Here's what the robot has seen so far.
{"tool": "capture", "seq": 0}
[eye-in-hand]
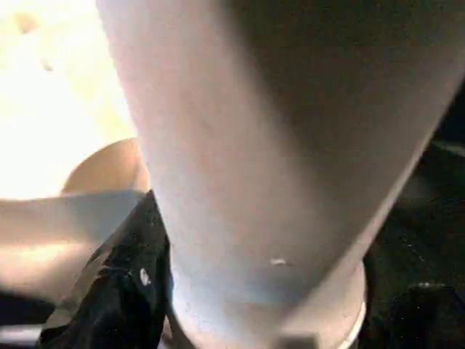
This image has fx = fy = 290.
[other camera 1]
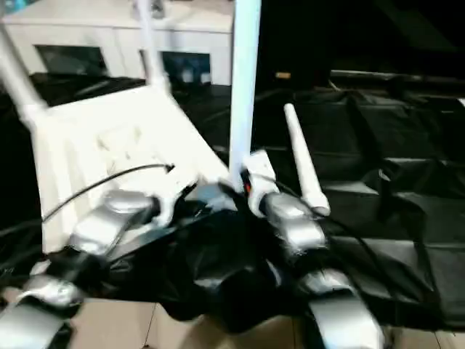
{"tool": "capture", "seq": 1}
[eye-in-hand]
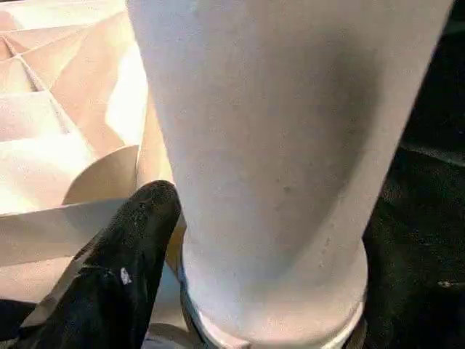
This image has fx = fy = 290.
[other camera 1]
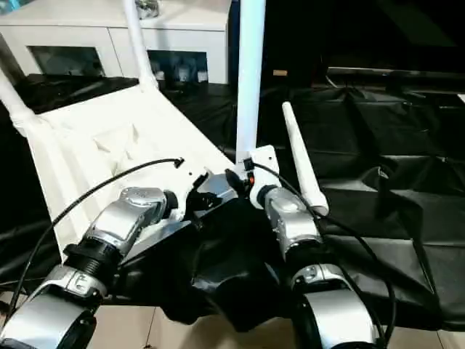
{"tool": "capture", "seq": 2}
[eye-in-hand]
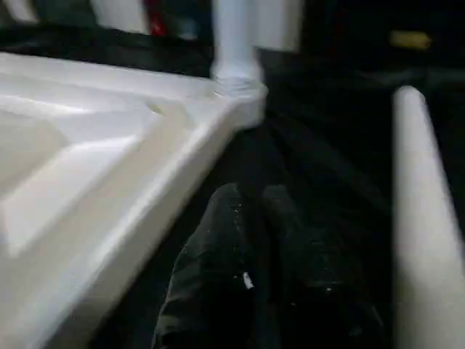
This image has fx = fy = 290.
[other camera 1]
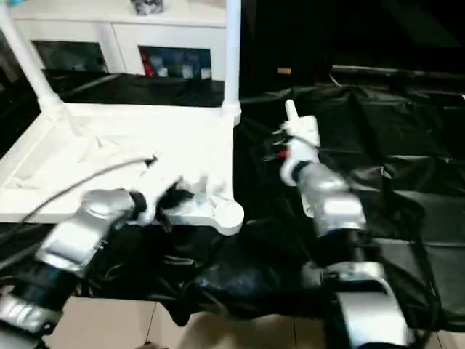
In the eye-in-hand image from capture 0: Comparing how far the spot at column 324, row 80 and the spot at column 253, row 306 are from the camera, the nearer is the spot at column 324, row 80.
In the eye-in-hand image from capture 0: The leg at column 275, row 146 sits 4.3 cm from the camera.
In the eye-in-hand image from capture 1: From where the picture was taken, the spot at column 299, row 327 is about 7.1 cm away.
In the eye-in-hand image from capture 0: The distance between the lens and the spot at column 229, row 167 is 4.6 cm.
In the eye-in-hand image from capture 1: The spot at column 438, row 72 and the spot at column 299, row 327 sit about 27.0 cm from each other.
